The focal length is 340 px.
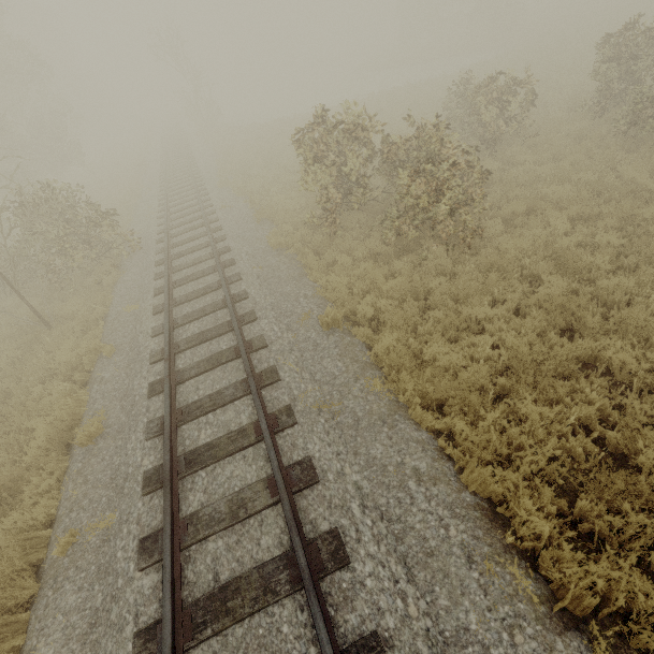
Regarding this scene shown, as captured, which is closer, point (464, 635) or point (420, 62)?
point (464, 635)

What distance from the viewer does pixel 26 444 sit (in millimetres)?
7157

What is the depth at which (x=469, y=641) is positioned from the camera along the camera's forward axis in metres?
3.27

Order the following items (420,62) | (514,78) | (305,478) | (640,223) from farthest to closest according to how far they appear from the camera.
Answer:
(420,62)
(514,78)
(640,223)
(305,478)

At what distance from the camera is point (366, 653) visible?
3.22 m

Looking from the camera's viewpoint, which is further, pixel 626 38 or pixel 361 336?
pixel 626 38

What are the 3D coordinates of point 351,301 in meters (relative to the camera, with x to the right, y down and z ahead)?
(0.58, -0.61, 8.12)

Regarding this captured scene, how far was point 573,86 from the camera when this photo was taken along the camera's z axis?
15.7 meters

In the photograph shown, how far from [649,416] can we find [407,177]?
6474 mm

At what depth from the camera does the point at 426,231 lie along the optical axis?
906 centimetres

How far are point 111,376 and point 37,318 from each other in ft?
19.0

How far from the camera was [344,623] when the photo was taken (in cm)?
347

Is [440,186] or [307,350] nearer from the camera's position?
[307,350]

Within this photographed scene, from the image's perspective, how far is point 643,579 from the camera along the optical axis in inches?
138

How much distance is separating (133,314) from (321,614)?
8864 mm

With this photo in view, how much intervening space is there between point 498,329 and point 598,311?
5.79 ft

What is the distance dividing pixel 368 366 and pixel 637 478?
3861 millimetres

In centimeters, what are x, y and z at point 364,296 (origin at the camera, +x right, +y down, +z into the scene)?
(93, -74, 850)

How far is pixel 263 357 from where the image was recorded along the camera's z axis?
22.3ft

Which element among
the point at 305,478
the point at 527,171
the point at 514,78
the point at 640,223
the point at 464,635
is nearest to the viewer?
the point at 464,635

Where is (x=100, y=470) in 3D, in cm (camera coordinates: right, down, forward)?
(-385, 245, 582)

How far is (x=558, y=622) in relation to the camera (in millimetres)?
3375

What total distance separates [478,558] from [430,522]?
1.93 feet
